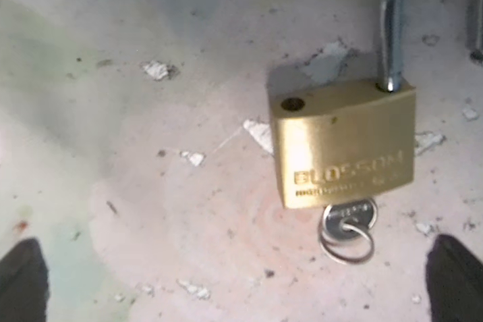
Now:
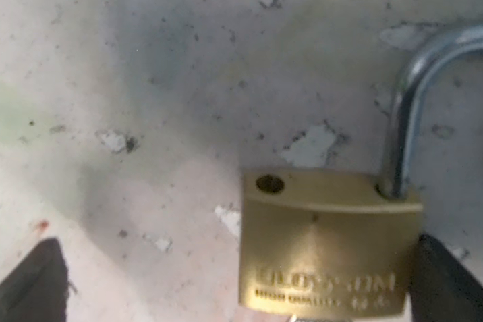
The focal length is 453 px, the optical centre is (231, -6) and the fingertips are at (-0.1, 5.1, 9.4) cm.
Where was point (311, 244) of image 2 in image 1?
[332, 142]
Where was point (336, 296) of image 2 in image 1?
[359, 179]
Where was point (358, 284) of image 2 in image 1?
[375, 165]
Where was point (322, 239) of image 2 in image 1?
[341, 136]
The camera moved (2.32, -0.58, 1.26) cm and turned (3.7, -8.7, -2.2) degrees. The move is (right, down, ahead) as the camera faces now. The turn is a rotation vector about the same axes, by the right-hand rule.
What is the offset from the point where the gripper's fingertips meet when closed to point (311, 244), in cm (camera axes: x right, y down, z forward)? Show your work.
In image 1: (332, 142)
Lens distortion: small
Corrected for the turn = (332, 142) rotated by (-3.7, 8.7, 2.2) degrees = (404, 189)
Disparity in x = 404 − 311 = 93 px
Pixels from centre = 404 − 231 = 173 px
Depth = (focal length × move right − pixels from centre × move ahead) ÷ disparity = (453 × 2.32 − 173 × 1.26) ÷ 93 = (1050.96 − 217.98) ÷ 93 = 832.98 ÷ 93 = 9.0 cm
Right of the camera ≈ 1.6 cm
Down from the camera ≈ 4.6 cm
From the fingertips = (right, down, depth) − fingertips = (1.6, 4.6, 9.0) − (-0.1, 5.1, 9.4) = (1.7, -0.5, -0.4) cm
Between the fingers? yes
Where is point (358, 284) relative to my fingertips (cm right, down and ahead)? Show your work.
In image 1: (375, 165)
Lens distortion: small
Corrected for the turn = (375, 165) rotated by (-3.7, 8.7, 2.2) degrees = (453, 219)
Disparity in x = 453 − 358 = 95 px
Pixels from centre = 453 − 231 = 222 px
Depth = (focal length × move right − pixels from centre × move ahead) ÷ disparity = (453 × 2.32 − 222 × 1.26) ÷ 95 = (1050.96 − 279.72) ÷ 95 = 771.24 ÷ 95 = 8.1 cm
Right of the camera ≈ 2.3 cm
Down from the camera ≈ 4.8 cm
From the fingertips = (right, down, depth) − fingertips = (2.3, 4.8, 8.1) − (-0.1, 5.1, 9.4) = (2.4, -0.3, -1.3) cm
Between the fingers? maybe
